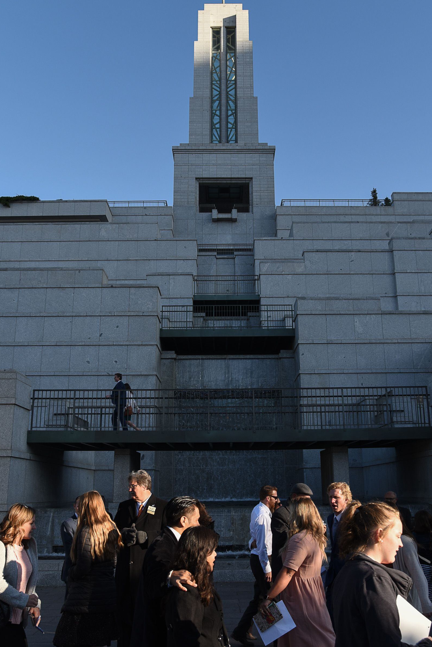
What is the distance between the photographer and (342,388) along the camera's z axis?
1586cm

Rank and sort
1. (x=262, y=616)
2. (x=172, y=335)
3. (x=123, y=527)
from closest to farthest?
(x=262, y=616)
(x=123, y=527)
(x=172, y=335)

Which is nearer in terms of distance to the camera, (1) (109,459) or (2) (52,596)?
(2) (52,596)

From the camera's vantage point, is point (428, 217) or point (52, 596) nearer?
point (52, 596)

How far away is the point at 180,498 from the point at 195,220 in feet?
104

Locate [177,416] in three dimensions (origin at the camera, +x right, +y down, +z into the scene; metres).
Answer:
(-1.43, 3.50, 20.97)

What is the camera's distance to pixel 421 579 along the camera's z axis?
16.7 feet

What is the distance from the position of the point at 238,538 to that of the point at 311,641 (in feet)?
30.3

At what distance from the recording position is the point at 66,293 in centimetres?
2238

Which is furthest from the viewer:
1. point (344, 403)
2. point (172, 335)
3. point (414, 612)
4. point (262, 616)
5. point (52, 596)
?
point (172, 335)

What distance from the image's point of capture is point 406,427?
47.3 feet

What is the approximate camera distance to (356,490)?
19.7m

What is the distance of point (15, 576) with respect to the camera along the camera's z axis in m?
4.63

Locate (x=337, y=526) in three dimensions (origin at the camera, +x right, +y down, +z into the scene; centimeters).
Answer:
(116, 193, 527)

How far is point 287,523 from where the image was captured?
6695mm

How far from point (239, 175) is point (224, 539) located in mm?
26997

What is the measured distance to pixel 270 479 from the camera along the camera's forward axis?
2079 centimetres

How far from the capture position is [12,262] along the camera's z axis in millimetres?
30328

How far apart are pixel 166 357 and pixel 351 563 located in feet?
67.3

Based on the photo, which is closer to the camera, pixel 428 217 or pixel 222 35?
pixel 428 217

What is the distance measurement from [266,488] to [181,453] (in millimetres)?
14309

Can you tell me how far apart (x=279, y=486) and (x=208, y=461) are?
2.81 m

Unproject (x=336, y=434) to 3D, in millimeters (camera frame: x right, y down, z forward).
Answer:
(3202, 2950, 14690)
